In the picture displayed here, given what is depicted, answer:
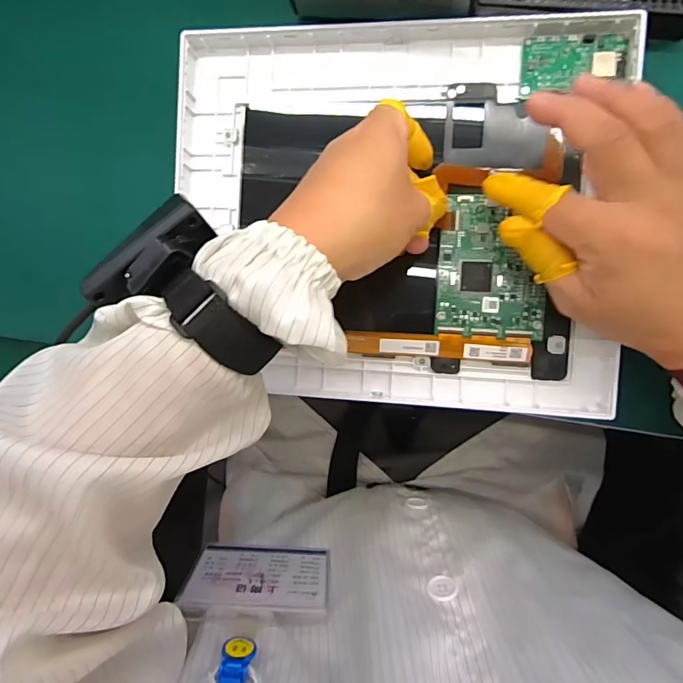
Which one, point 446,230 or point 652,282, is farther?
point 446,230

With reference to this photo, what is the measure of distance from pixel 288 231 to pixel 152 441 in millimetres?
109

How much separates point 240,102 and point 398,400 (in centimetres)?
24.2

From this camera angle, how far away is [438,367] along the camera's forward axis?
30.9cm

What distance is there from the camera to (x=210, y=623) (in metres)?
0.269

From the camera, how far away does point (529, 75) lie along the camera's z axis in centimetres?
29.6

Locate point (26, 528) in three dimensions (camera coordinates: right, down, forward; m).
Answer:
(-0.124, 0.074, 0.176)

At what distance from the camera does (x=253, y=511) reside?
0.488 m

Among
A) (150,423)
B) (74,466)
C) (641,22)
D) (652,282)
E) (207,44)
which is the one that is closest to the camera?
(74,466)

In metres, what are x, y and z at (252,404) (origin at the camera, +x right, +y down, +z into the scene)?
(-0.049, 0.034, 0.245)

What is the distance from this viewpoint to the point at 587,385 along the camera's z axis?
0.994 feet

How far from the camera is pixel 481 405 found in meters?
0.304

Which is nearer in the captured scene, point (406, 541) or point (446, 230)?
point (446, 230)

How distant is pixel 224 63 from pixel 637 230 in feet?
0.965

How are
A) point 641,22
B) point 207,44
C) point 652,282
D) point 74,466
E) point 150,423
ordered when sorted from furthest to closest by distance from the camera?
point 207,44 → point 641,22 → point 652,282 → point 150,423 → point 74,466

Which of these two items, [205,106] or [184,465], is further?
[205,106]

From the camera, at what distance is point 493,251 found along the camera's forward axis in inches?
11.70

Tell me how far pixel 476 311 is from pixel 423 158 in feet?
0.342

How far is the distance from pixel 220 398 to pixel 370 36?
0.265m

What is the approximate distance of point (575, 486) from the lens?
0.514 metres

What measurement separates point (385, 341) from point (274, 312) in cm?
13.3

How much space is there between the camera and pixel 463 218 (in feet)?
0.979

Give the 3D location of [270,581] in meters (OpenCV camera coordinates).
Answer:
(-0.050, 0.166, 0.311)
